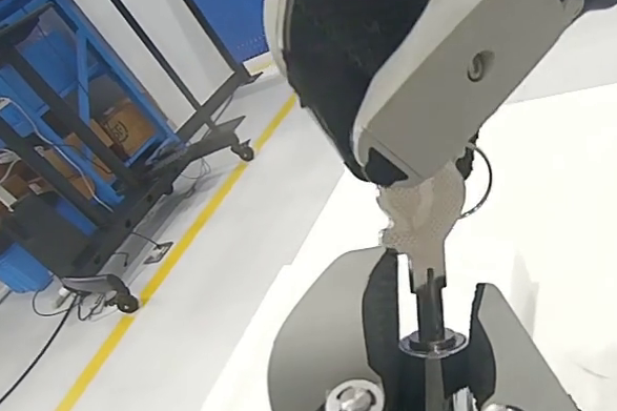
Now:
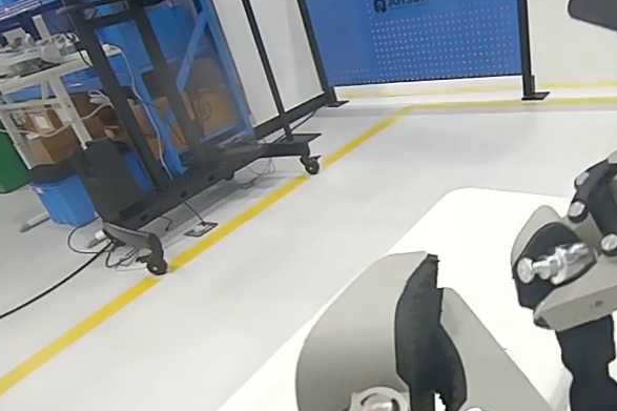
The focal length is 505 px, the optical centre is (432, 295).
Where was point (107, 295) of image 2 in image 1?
[91, 348]
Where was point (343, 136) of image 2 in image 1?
[267, 110]
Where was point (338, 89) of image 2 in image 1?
[248, 63]
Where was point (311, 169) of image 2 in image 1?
[246, 156]
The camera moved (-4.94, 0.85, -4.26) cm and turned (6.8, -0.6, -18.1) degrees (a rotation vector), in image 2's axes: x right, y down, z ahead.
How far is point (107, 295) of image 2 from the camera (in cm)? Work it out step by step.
In image 1: (91, 348)
Lens distortion: too large to triangulate
Depth ≈ 188.4 cm
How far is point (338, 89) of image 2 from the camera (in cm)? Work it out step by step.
In image 1: (248, 63)
Lens distortion: small
Without the rotation = (248, 63) rotated by (-6.8, 0.6, 18.1) degrees = (331, 90)
Shift in x = 331 - 338 = -7 px, too small to triangulate
Depth ≈ 360.2 cm
